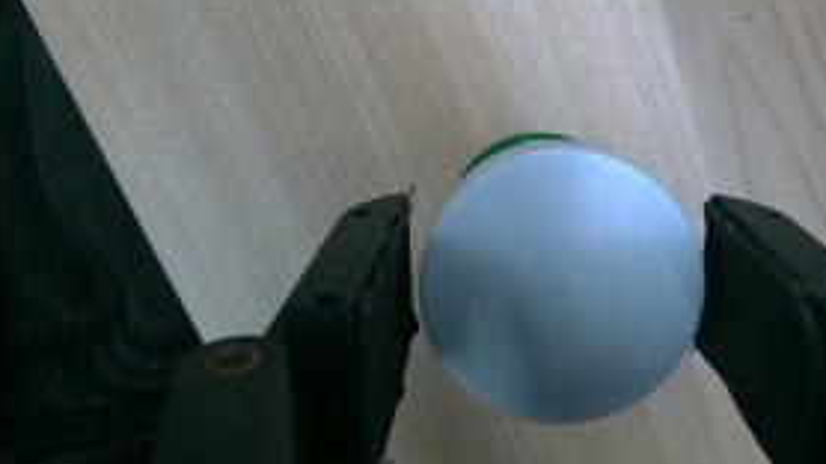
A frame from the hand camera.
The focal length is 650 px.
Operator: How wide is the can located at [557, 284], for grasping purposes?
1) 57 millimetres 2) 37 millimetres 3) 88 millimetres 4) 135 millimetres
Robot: 2
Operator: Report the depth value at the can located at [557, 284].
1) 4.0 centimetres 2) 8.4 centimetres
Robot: 2
